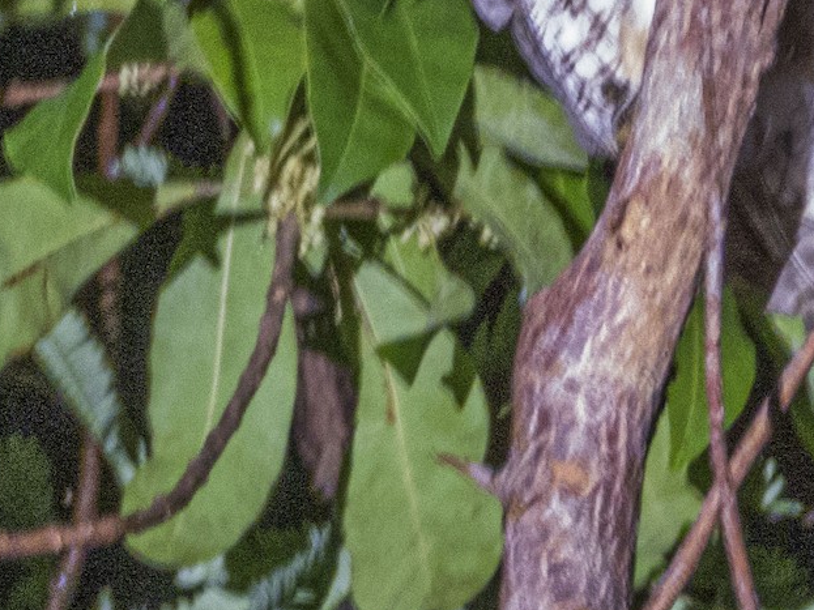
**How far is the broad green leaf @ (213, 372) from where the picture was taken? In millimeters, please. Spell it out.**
four hundred eighty-nine millimetres

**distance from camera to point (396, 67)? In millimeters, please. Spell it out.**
four hundred sixty millimetres

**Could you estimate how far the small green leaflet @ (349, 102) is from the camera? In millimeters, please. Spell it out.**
four hundred fifty-six millimetres

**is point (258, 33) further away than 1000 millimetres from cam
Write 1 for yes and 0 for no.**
0

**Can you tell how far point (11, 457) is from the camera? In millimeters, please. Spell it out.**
five hundred thirteen millimetres

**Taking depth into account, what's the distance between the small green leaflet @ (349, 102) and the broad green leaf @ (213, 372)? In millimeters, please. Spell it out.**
seventy-six millimetres

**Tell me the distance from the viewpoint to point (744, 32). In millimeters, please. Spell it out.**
four hundred thirteen millimetres

